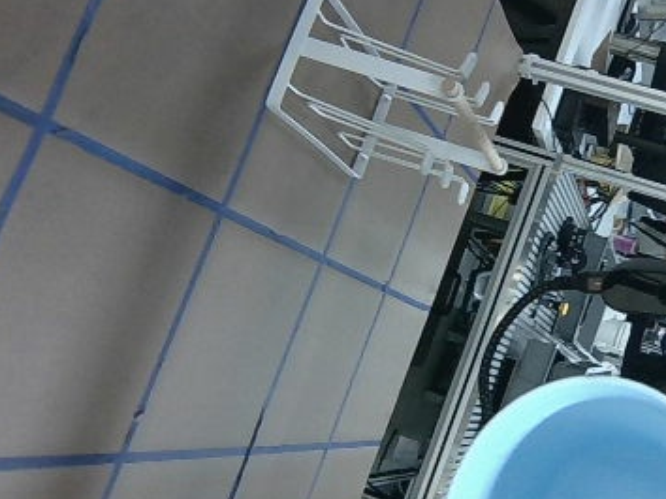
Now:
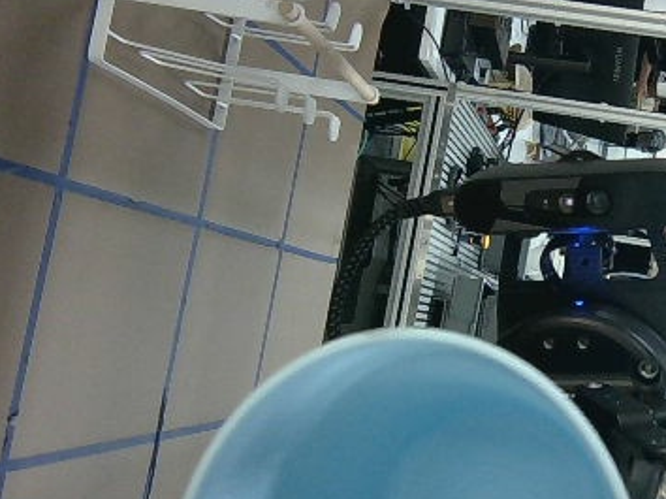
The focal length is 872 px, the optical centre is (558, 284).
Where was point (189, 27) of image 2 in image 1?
[350, 85]
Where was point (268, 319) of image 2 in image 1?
[361, 354]
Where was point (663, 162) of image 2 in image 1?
moved
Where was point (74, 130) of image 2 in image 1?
[241, 166]
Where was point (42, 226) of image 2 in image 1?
[198, 247]
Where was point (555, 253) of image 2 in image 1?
moved
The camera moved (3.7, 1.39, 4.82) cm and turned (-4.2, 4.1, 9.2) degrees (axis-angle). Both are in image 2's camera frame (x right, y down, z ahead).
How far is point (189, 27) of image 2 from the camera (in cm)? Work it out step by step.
In image 1: (350, 85)
Lens distortion: small
Corrected for the turn = (350, 85) rotated by (4.2, -4.1, -9.2) degrees = (243, 54)
Shift in x = 243 - 189 = 54 px
Pixels from centre = 243 - 558 = -315 px
Depth = (focal length * move right - pixels from centre * move ahead) / shift = (872 * 3.7 - (-315) * 4.82) / 54 = (3226.4 - (-1518.3)) / 54 = 4744.7 / 54 = 87.9 cm
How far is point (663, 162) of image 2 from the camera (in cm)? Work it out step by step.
In image 1: it moved, so can't triangulate
Depth by eye ≈ 31.4 cm
